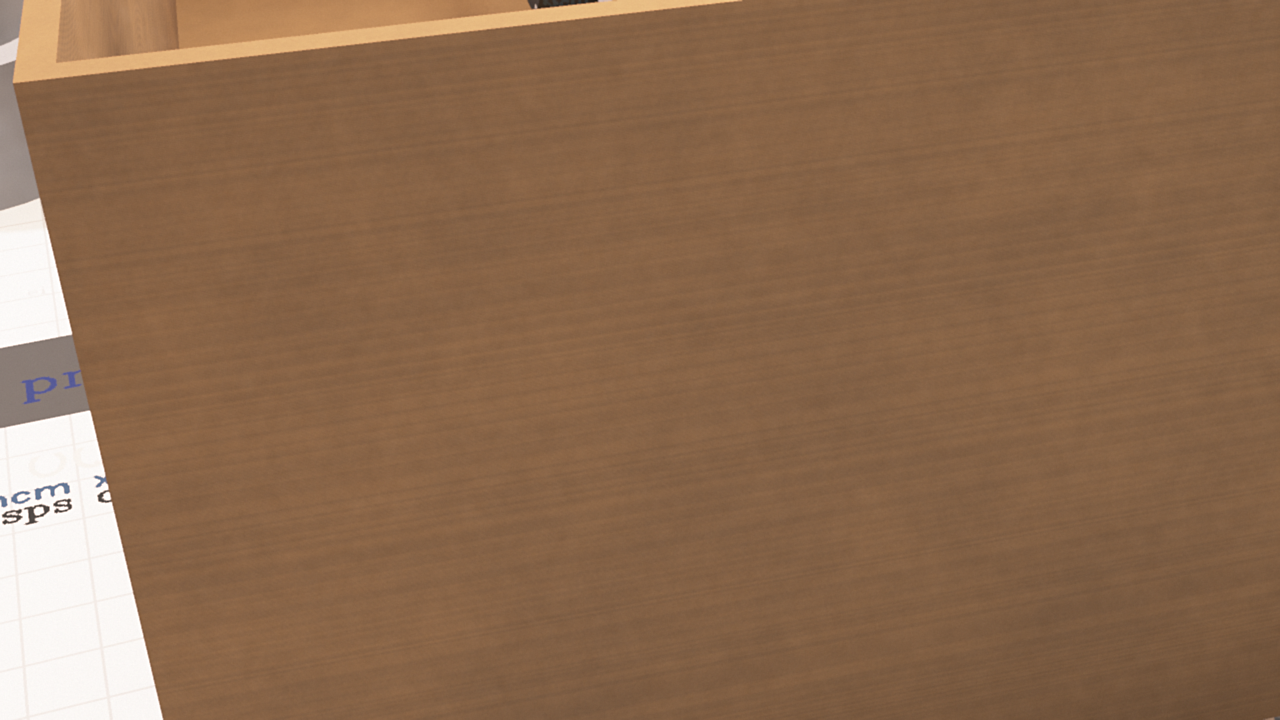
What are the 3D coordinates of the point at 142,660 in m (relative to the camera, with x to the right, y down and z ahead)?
(-0.110, 0.066, 0.378)

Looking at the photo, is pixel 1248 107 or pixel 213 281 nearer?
pixel 213 281

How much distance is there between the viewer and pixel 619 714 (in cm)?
30.9

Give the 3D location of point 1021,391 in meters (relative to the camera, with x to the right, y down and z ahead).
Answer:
(0.065, 0.005, 0.293)

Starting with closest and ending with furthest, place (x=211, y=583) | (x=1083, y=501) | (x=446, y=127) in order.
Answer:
(x=446, y=127) → (x=211, y=583) → (x=1083, y=501)

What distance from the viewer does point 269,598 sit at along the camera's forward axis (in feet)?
0.906

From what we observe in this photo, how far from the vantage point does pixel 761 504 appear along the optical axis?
0.957 feet

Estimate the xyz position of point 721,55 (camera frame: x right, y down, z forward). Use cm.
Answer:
(1.2, -4.4, 24.5)

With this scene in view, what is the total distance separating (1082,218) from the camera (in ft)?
0.907

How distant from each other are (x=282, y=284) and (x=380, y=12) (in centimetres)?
46.7

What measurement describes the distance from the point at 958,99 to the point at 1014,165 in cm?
1.6

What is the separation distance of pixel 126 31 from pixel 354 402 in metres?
0.156

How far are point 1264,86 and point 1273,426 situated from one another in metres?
0.071

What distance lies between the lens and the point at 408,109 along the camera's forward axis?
238 millimetres

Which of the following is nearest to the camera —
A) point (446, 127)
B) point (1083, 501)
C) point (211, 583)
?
point (446, 127)

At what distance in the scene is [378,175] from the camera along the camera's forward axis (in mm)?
242

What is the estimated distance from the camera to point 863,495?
11.66 inches

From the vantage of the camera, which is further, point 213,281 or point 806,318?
point 806,318

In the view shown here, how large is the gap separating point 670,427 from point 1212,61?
10.3 cm

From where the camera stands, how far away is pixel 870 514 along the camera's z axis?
0.299 meters

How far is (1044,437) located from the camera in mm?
300

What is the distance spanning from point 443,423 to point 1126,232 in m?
0.115

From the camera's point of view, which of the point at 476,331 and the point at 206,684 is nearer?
the point at 476,331
